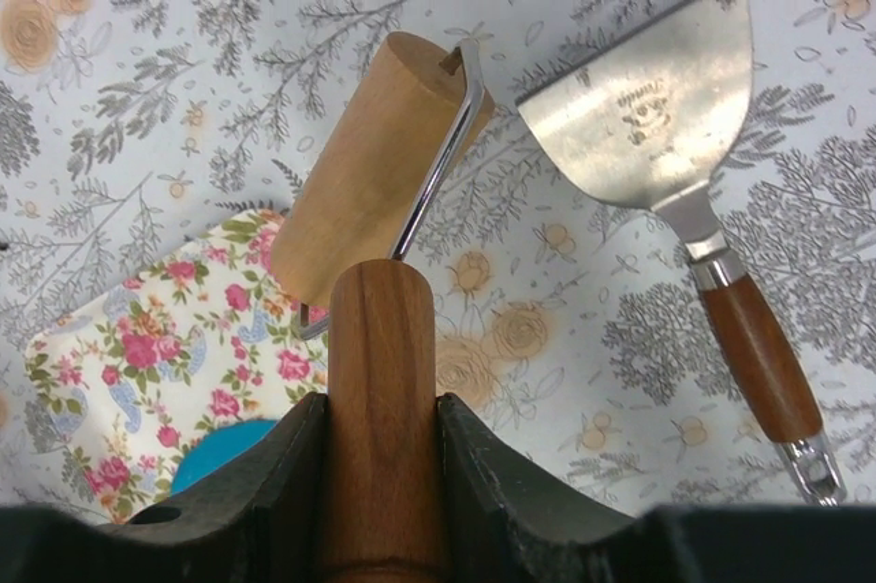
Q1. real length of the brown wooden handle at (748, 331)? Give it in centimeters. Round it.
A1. 8 centimeters

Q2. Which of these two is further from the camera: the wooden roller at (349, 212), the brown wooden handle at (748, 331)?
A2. The brown wooden handle

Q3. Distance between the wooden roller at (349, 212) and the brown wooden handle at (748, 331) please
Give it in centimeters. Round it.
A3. 18 centimeters

